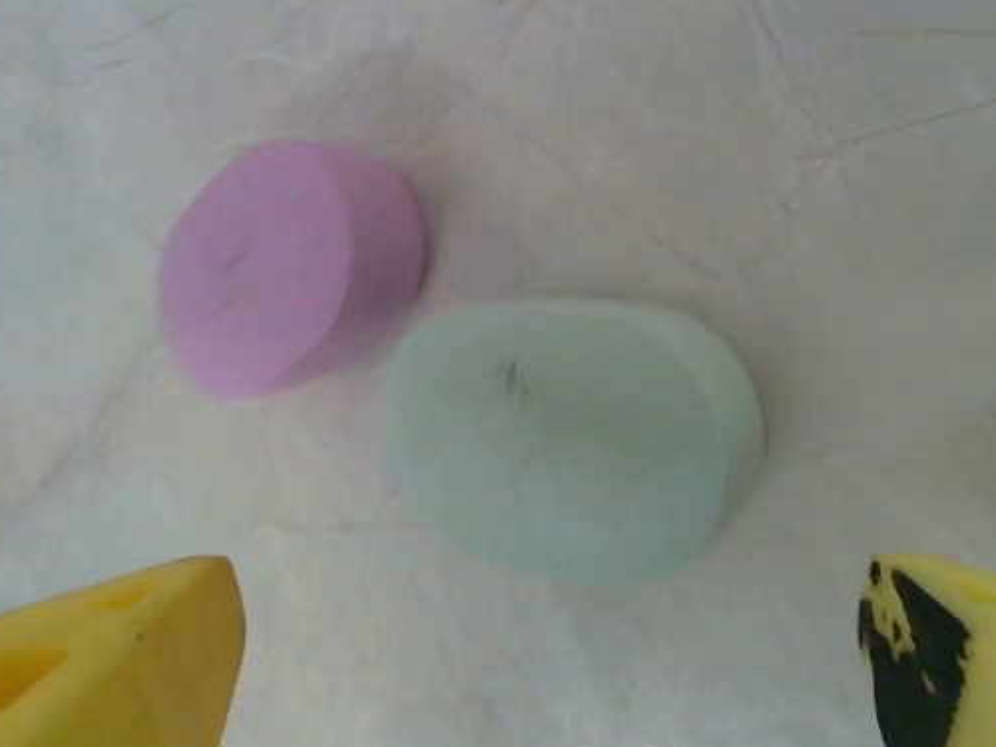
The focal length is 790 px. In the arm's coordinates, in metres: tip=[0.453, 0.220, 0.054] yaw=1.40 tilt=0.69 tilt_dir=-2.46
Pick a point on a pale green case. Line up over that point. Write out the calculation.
Pale green case: pixel (576, 435)
Where the gripper would land: (612, 554)
Gap right in the picture: about -0.004 m
Gap up in the picture: about 0.017 m
Picture right, in the arm's axes = (cos(yaw), sin(yaw)) = (cos(1.40), sin(1.40)) = (0.170, 0.985)
Picture up, in the arm's axes = (-sin(yaw), cos(yaw)) = (-0.985, 0.170)
Move = gap right * picture right + gap up * picture up = -0.004 * (0.170, 0.985) + 0.017 * (-0.985, 0.170) = (-0.017, -0.001) m
Goal = tip + move = (0.453, 0.220) + (-0.017, -0.001) = (0.436, 0.219) m
Distance to move = sqrt((-0.017)^2 + (-0.001)^2) = 0.017 m
Lined up already (within 0.02 m)? 0.017 < 0.02, so yes
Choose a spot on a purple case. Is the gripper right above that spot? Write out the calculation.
Purple case: pixel (287, 261)
Where the gripper would land: (612, 554)
Gap right in the picture: about -0.062 m
Gap up in the picture: about 0.041 m
Picture right, in the arm's axes = (cos(yaw), sin(yaw)) = (cos(1.40), sin(1.40)) = (0.170, 0.985)
Picture up, in the arm's axes = (-sin(yaw), cos(yaw)) = (-0.985, 0.170)
Move = gap right * picture right + gap up * picture up = -0.062 * (0.170, 0.985) + 0.041 * (-0.985, 0.170) = (-0.051, -0.054) m
Goal = tip + move = (0.453, 0.220) + (-0.051, -0.054) = (0.402, 0.166) m
Distance to move = sqrt((-0.051)^2 + (-0.054)^2) = 0.074 m
Lined up (within 0.02 m)? 0.074 >= 0.02, so no
